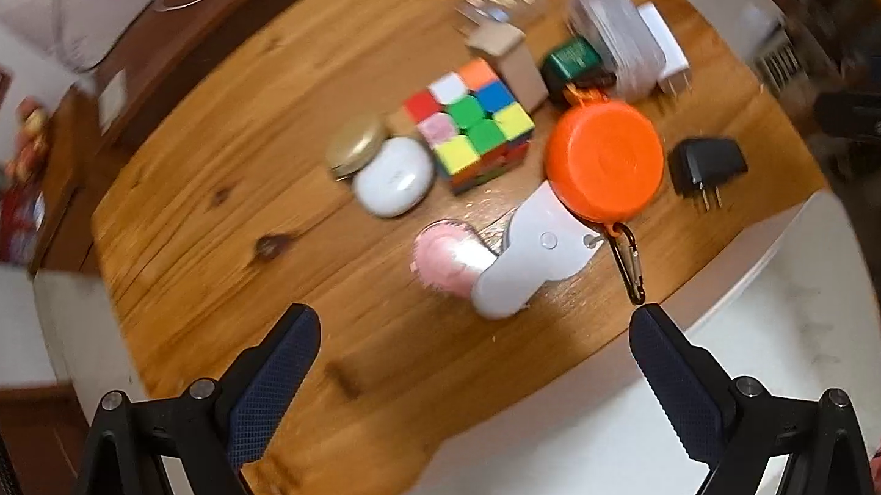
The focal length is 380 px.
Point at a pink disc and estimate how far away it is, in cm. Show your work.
Pixel: (446, 260)
Edges: (430, 287), (470, 226)
Apparent size = √((470 − 430)² + (287 − 226)²) = 73 px
Physical size ≈ 4.5 cm
Depth = focal length × physical size ÷ apparent size = 380 × 4.5 ÷ 73 = 23.4 cm
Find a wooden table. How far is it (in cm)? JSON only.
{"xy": [239, 184], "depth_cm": 26.1}
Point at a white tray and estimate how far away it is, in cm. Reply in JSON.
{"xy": [623, 464], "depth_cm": 20.0}
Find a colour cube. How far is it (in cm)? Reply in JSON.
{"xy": [471, 126], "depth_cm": 20.0}
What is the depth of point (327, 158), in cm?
23.1
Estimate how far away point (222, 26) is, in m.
0.717
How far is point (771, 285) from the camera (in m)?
0.216
